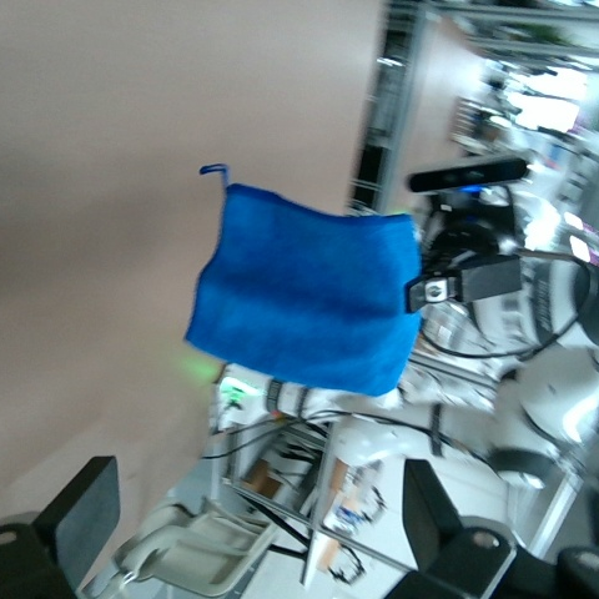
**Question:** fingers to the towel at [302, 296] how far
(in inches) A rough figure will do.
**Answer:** 11 in

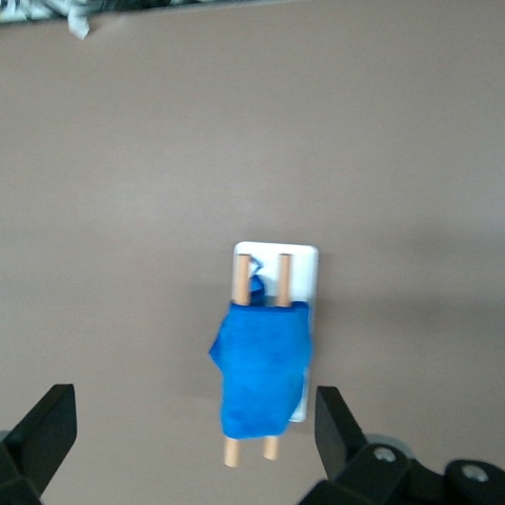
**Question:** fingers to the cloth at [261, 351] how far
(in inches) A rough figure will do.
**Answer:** 11 in

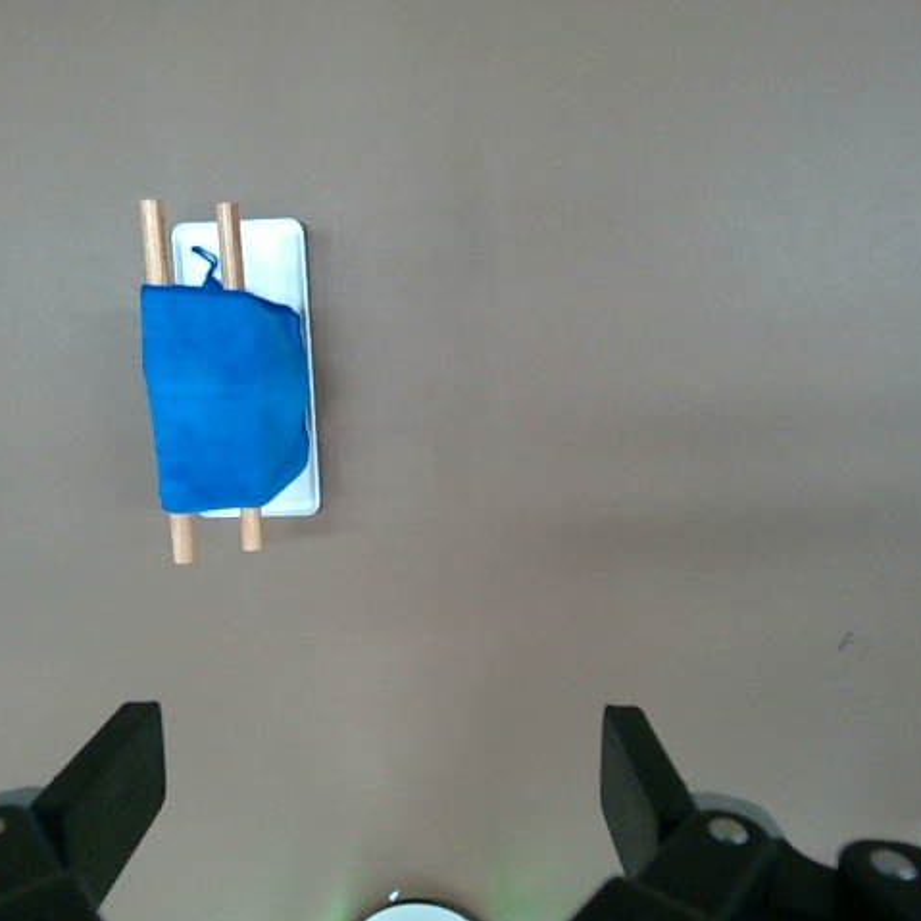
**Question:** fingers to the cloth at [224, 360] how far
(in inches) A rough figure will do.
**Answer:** 15 in

